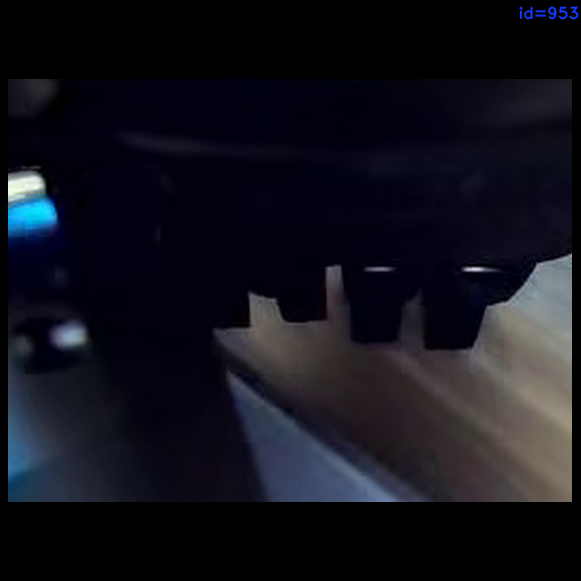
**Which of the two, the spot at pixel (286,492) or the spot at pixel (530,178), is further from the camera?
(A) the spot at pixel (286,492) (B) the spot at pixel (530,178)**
A

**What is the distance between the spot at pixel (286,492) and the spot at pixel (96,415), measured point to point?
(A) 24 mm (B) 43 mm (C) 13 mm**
B

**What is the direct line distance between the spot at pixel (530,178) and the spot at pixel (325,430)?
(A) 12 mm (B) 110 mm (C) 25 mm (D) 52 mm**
D

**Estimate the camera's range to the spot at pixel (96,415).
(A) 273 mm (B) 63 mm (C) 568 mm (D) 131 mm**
B

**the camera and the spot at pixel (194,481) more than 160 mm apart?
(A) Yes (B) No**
B

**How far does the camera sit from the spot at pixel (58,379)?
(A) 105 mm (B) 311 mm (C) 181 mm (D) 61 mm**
D

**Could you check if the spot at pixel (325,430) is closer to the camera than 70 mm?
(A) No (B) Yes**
A

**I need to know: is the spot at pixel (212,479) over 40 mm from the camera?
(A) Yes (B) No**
A

